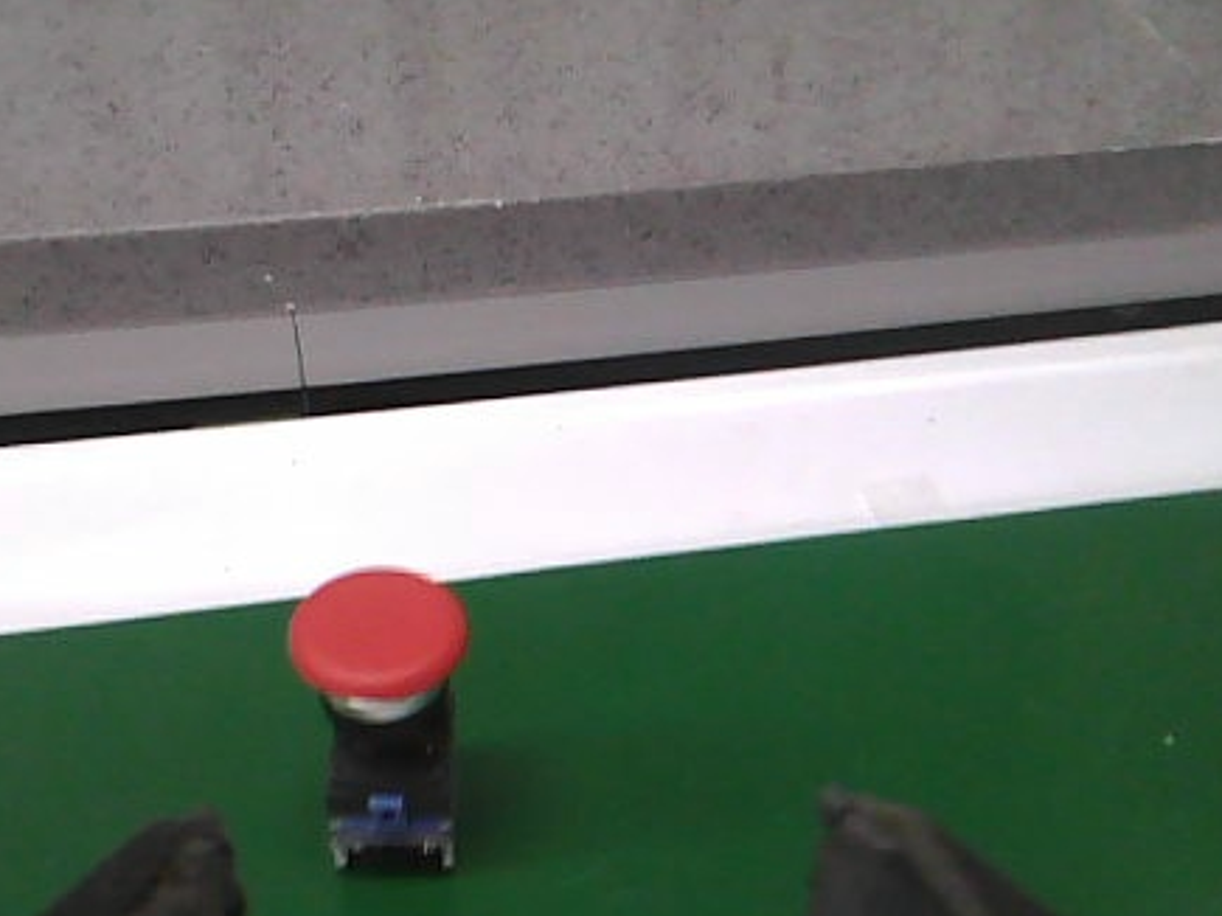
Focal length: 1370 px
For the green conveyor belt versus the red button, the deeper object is the green conveyor belt.
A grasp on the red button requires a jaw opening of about 3.8 centimetres.
